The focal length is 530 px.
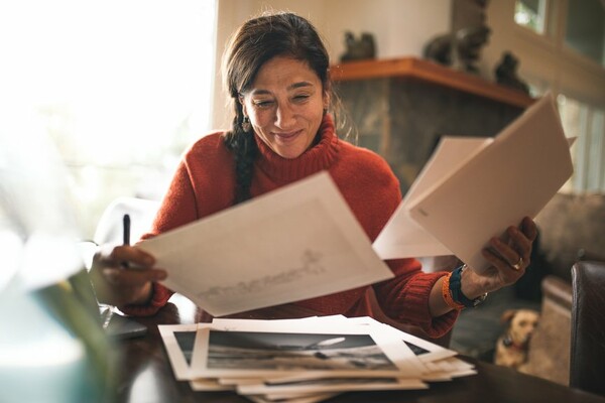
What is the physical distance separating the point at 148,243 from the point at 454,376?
1.20 ft

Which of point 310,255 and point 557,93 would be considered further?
point 557,93

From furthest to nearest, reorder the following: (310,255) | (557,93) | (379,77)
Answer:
(557,93) → (379,77) → (310,255)

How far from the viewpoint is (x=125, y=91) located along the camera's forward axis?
2.22 metres

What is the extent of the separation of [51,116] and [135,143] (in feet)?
1.19

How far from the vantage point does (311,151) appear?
1.17 metres

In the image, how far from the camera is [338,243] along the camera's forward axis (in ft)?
1.78

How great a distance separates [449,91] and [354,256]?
3233mm

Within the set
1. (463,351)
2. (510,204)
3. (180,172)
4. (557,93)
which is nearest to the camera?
(510,204)

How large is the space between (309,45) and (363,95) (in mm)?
2046

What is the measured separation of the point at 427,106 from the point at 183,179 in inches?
97.8

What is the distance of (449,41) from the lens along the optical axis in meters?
3.14

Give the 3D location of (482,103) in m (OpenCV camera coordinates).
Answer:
(1.32, -0.72, 3.92)

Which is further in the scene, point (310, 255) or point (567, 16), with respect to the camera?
point (567, 16)

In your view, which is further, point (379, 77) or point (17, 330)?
point (379, 77)

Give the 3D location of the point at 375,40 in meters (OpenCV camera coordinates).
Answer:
(0.42, -0.92, 3.07)

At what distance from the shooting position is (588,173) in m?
6.37

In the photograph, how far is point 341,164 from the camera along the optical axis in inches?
48.6

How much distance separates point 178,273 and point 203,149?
1.98 ft

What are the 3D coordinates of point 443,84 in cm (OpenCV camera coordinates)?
(83, -69, 316)

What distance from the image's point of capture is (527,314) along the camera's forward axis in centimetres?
235

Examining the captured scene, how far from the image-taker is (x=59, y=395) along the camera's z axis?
438 millimetres

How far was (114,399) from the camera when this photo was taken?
1.59 ft
